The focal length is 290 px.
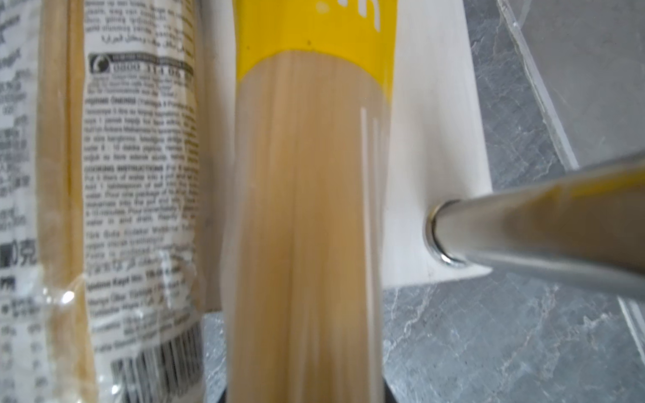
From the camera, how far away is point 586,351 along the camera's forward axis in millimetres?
205

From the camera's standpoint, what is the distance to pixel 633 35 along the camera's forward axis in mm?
205

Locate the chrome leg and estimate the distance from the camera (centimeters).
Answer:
(582, 221), 6.7 centimeters

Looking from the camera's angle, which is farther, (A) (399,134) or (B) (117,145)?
(A) (399,134)

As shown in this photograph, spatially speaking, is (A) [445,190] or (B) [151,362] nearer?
(B) [151,362]

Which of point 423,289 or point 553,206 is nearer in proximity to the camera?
point 553,206

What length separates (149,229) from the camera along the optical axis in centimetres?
9.4

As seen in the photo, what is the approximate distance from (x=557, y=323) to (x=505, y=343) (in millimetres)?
40

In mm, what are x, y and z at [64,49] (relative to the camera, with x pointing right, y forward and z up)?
(-89, 94, 49)

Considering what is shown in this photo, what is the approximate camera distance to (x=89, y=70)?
0.095 m

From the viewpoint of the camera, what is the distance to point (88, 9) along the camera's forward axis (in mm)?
97

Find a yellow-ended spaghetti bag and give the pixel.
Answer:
[304,212]

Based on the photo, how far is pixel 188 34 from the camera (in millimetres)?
111

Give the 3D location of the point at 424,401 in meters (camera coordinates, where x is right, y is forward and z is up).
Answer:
(0.068, 0.192, -0.125)

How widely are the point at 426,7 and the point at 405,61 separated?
0.095 ft

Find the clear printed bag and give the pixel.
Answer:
(132, 168)

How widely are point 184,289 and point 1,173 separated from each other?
7.4 cm

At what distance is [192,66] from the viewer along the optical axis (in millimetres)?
112

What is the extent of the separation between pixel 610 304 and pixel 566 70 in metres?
0.162

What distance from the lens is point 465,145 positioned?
139 mm
